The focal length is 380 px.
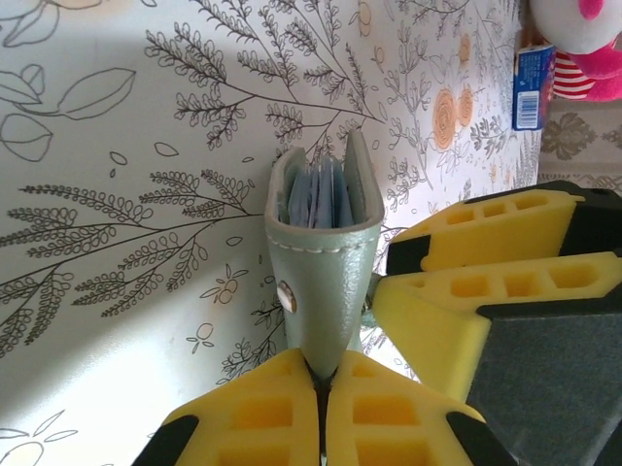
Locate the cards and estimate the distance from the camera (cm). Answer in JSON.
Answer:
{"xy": [319, 200], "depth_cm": 11.3}

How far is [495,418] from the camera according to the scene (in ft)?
0.32

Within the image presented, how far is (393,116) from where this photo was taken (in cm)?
19.6

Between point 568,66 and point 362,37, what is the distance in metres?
0.33

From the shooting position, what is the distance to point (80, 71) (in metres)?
0.09

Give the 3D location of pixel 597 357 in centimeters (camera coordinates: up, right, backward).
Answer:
(-2.7, 6.2, -8.2)

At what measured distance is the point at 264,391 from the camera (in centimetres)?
7.2

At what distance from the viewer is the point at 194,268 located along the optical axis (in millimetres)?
116

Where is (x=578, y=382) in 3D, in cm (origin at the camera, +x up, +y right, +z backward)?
(-3.4, 6.1, -8.6)

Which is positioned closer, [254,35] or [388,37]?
[254,35]

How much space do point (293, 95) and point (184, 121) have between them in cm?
4.8

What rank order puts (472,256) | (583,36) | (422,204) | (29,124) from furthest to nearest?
(583,36) → (422,204) → (472,256) → (29,124)

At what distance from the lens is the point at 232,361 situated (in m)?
0.13

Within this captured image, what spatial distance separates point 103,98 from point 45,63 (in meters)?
0.01

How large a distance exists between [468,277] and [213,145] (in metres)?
0.08

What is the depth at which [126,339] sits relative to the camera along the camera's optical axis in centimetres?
10.2

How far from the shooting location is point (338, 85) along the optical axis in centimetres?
15.8

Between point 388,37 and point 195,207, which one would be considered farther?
point 388,37
